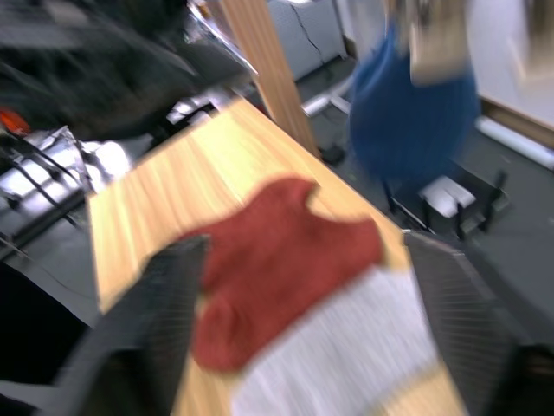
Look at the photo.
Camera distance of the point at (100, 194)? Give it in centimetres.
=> approx. 49.9 centimetres
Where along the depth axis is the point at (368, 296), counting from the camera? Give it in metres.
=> approx. 0.255 metres
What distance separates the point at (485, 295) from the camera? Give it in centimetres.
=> approx. 6.5 centimetres
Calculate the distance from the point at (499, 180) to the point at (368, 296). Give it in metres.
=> approx. 0.741 metres
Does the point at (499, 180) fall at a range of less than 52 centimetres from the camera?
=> no
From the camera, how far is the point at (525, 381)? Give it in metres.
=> approx. 0.061 metres
